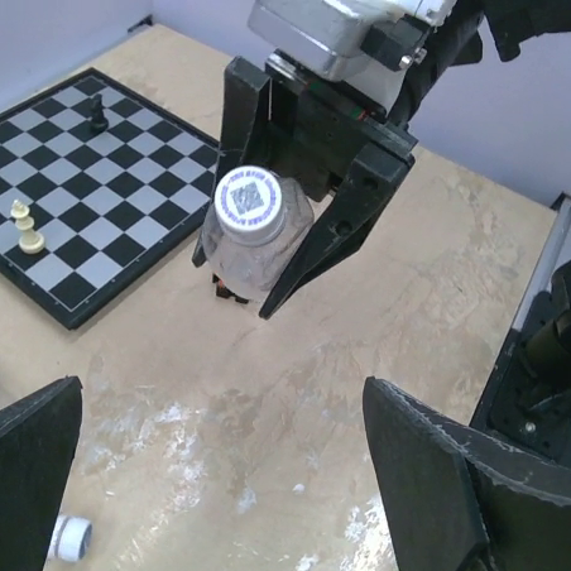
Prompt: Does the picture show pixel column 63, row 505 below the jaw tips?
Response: yes

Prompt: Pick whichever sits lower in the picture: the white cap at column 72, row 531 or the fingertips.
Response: the white cap at column 72, row 531

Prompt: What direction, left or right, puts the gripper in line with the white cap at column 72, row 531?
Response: left

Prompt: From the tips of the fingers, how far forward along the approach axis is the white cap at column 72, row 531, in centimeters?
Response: 3.6 centimeters

